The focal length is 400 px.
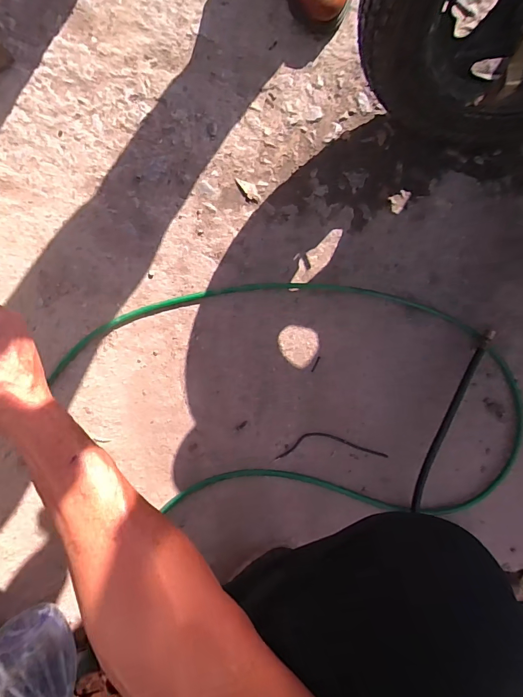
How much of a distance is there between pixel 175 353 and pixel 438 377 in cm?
38.0

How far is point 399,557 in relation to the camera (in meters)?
0.30

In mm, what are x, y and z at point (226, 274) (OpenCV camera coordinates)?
(-51, -107, 576)

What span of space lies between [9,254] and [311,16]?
55.0cm

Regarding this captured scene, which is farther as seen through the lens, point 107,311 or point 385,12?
point 107,311

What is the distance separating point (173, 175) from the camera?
584mm

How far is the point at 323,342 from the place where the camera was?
589 mm

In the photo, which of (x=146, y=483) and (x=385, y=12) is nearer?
(x=385, y=12)

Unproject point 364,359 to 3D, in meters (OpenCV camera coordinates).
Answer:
(0.151, 0.017, 0.588)

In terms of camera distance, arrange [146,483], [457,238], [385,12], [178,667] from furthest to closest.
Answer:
[457,238] → [146,483] → [385,12] → [178,667]

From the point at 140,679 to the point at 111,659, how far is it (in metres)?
0.02

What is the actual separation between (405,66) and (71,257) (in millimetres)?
505

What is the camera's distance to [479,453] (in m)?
0.59

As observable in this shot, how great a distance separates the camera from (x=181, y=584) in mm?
272

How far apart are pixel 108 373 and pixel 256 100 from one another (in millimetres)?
457

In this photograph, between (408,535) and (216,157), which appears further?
(216,157)

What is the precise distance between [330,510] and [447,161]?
56.3cm

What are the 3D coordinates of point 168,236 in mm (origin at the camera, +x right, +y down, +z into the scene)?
(-135, -162, 578)

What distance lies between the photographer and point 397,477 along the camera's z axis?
573 mm

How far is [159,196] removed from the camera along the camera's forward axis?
580 millimetres

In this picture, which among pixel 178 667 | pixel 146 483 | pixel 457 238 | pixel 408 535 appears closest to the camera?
pixel 178 667

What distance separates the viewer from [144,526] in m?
0.29

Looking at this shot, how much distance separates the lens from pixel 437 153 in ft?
2.04
